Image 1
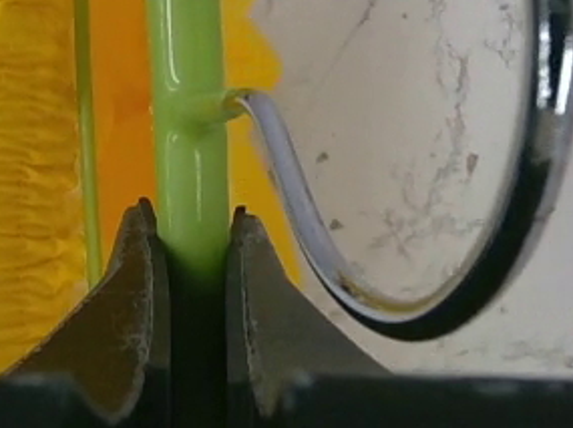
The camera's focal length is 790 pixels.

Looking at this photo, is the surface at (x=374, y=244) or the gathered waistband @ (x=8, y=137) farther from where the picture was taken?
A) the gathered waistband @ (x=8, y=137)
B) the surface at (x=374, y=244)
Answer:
B)
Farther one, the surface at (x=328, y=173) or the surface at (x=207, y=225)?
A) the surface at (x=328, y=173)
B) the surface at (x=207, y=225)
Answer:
A)
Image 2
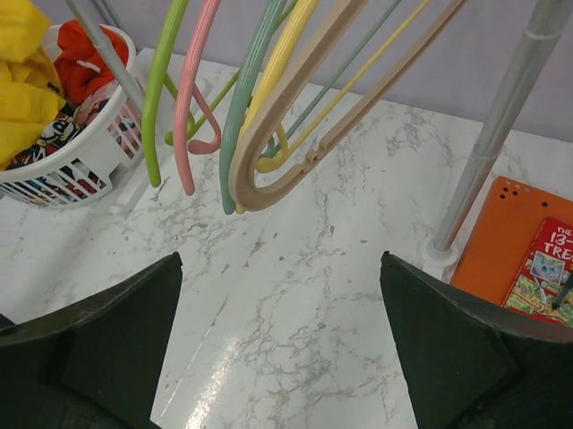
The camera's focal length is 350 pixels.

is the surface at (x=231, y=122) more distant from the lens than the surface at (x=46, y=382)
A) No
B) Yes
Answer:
B)
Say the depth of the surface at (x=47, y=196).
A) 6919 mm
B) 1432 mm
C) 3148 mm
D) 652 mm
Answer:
D)
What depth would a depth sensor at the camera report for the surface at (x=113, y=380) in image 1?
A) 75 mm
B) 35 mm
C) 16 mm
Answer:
A)
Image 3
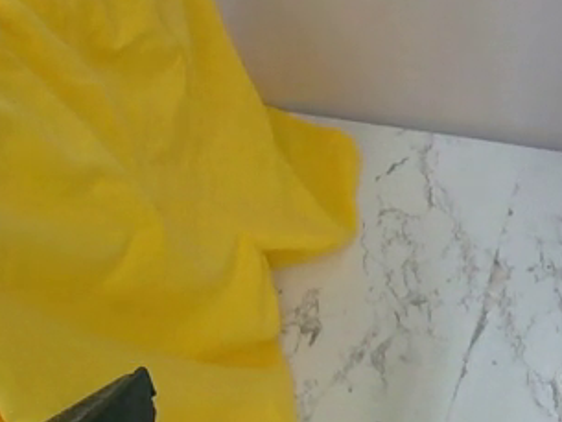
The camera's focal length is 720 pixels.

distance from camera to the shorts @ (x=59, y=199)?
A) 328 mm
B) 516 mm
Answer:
A)
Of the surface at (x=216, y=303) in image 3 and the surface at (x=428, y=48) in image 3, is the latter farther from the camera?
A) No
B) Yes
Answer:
B)
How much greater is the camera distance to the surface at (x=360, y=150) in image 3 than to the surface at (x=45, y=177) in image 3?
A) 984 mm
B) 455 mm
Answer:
B)
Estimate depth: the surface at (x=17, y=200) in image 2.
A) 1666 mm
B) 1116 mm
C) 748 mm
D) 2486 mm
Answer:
C)
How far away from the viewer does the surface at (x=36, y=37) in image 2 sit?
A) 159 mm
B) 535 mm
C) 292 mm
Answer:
B)
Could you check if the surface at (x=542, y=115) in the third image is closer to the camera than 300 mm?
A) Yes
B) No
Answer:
B)
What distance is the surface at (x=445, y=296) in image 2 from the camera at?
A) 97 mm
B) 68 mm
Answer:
A)
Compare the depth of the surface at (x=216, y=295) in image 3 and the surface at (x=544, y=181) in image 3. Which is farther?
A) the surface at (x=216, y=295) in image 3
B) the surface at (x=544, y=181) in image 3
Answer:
B)
